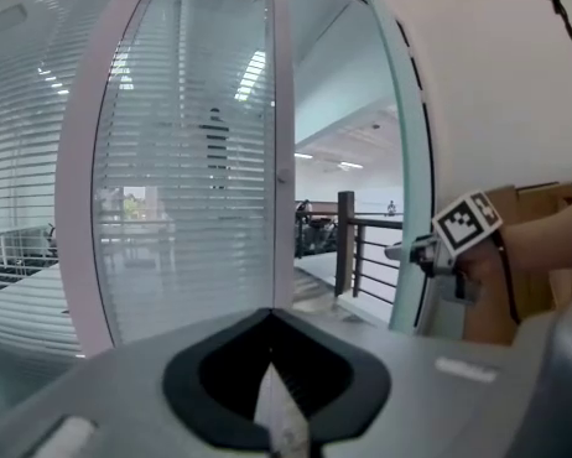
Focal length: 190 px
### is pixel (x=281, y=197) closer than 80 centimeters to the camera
Yes.

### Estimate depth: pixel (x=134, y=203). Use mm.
Somewhere near 272 millimeters.

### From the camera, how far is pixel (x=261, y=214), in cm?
Depth: 39.6 centimeters.

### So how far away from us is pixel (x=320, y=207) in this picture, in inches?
146.2 inches, roughly.

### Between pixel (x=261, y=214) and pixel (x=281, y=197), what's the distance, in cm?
My estimate is 5.8 centimeters.

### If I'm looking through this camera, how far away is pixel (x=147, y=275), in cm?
Around 29.8 centimeters.

